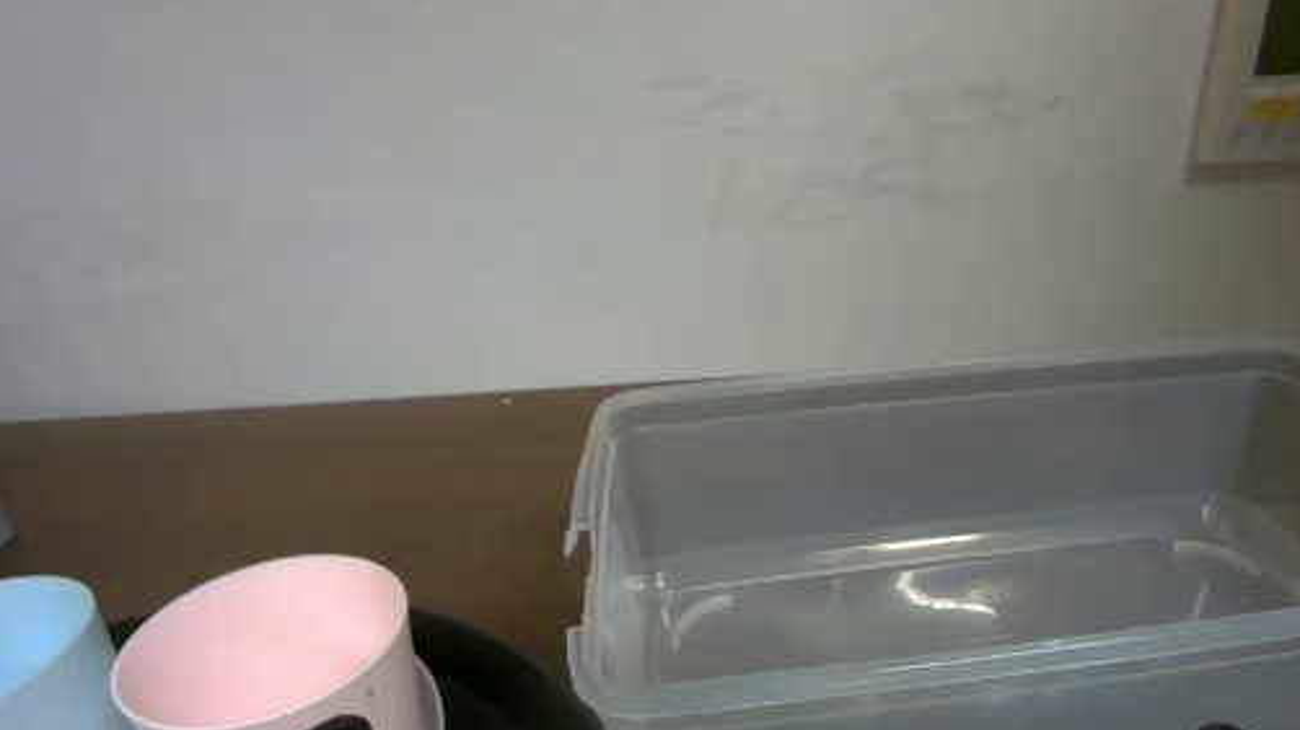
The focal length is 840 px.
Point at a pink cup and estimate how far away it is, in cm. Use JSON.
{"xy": [275, 651], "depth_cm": 26.7}
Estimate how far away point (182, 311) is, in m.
0.58
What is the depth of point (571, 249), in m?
0.58
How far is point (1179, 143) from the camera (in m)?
0.58
